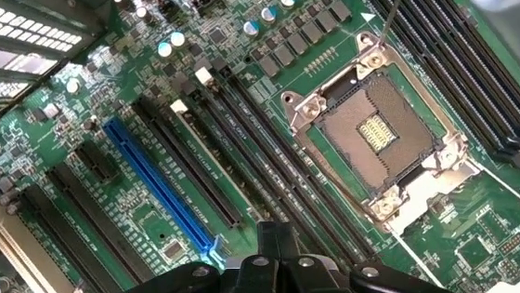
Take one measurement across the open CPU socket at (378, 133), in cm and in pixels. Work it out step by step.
Physical size ≈ 7.8 cm
Opposite edges: (326, 176), (430, 92)
Size in pixels = sqrt((430 - 326)^2 + (176 - 92)^2) = 134 px
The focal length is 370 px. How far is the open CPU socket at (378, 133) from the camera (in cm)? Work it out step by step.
Depth = focal length * physical size / size in pixels = 370 * 7.8 / 134 = 21.5 cm
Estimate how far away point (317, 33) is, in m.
0.205
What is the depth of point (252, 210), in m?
0.210
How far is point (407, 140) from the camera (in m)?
0.211
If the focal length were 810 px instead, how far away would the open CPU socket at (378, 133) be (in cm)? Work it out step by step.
Depth = focal length * physical size / size in pixels = 810 * 7.8 / 134 = 47.1 cm
